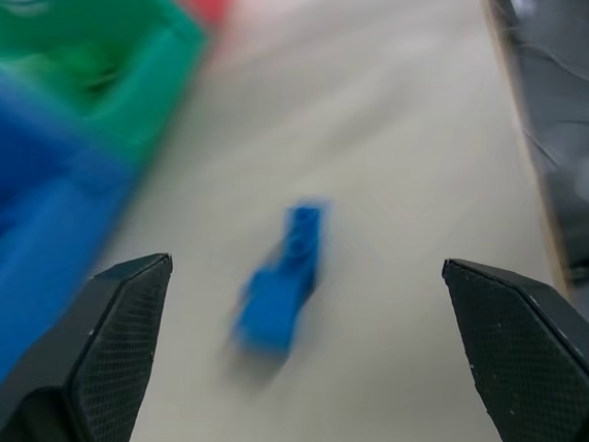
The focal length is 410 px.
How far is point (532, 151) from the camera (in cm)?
20.2
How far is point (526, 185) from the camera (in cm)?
19.1
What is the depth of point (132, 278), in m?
0.078
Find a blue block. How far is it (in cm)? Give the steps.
Location: (277, 290)
Opposite edges: (261, 268), (313, 288)
Apparent size = √((313 − 261)² + (288 − 268)²) = 56 px
True size ≈ 2.4 cm
Distance = focal length × true size / apparent size = 410 × 2.4 / 56 = 17.6 cm
